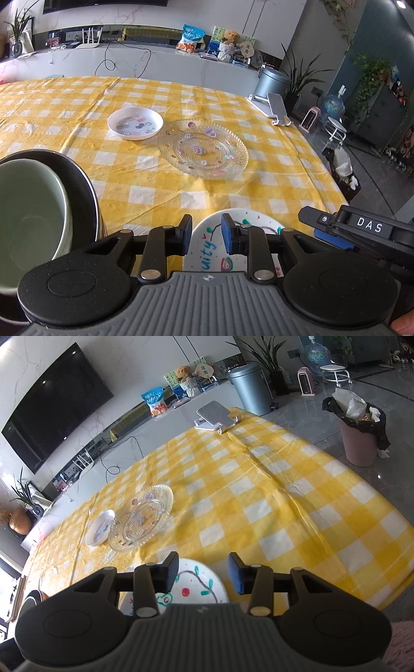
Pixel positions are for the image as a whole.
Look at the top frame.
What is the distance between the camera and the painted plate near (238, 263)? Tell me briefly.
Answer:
Somewhere near 18.8 cm.
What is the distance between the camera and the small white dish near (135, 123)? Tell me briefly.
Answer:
Somewhere near 31.7 cm.
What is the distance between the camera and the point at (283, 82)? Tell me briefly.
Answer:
Somewhere near 129.3 cm.
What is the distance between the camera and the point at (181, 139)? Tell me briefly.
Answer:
Somewhere near 31.5 cm.
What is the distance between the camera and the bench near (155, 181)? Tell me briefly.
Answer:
Somewhere near 24.5 cm.
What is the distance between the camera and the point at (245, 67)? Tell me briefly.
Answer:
Somewhere near 147.0 cm.
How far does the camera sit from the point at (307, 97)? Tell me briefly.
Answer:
Roughly 192.5 cm from the viewpoint.
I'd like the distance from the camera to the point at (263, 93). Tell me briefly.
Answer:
Somewhere near 140.9 cm.
